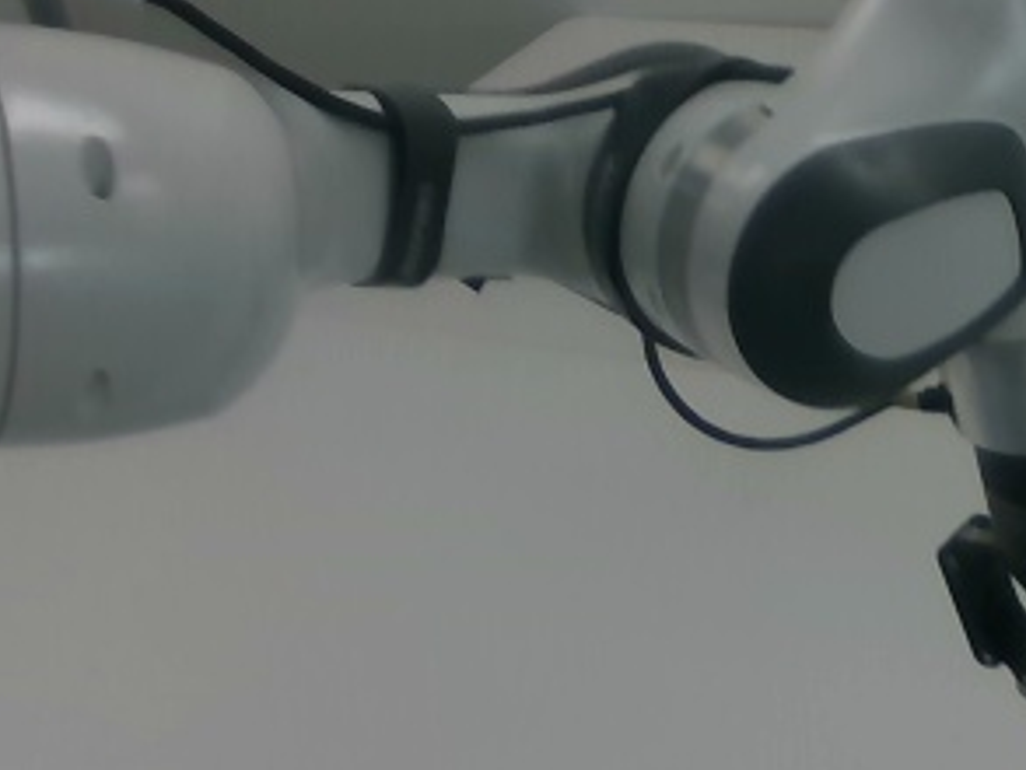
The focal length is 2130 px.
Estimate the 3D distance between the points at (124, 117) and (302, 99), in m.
0.121
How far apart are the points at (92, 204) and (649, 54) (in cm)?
27.4
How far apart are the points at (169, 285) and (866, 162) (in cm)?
21.8
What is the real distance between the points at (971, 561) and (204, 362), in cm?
37.9
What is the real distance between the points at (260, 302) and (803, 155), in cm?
17.6
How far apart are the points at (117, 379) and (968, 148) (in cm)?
26.8
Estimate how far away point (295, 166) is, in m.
0.578
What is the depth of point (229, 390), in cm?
56.7
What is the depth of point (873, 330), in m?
0.658
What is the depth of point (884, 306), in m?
0.656
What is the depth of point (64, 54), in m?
0.532
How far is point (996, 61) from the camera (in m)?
0.668
